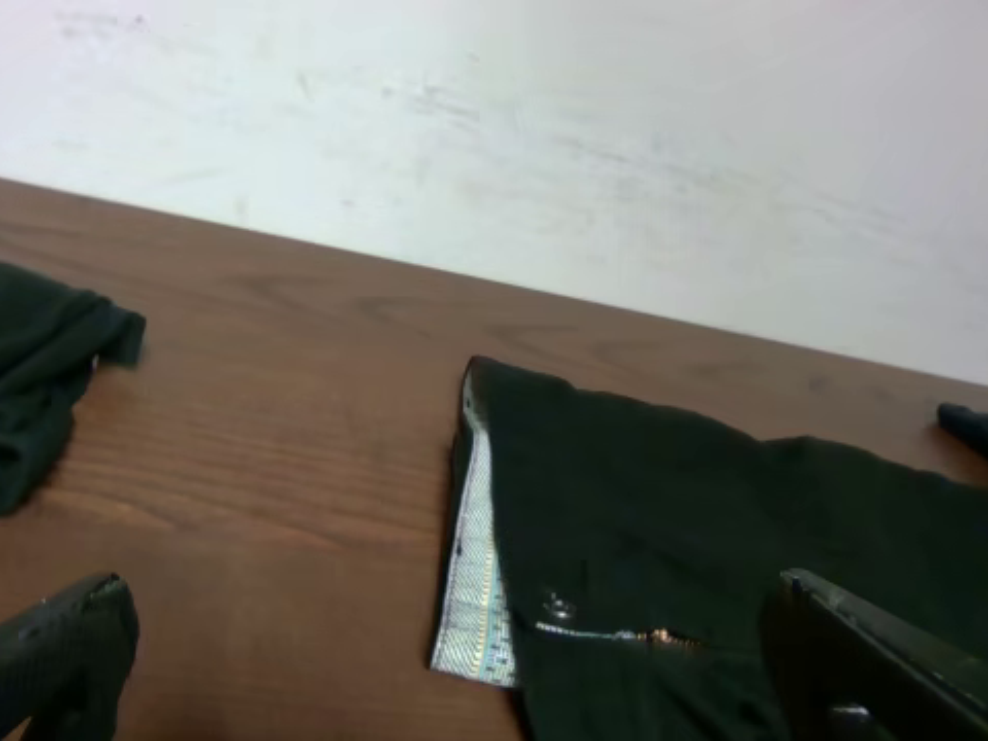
What is the forward (approach-axis) distance from the jaw tips to the dark fabric at (659, 511) in cm? Leave out the unit.
24.0
Lateral offset direction of the dark fabric at (659, 511) relative to the TCP: left or right?
right
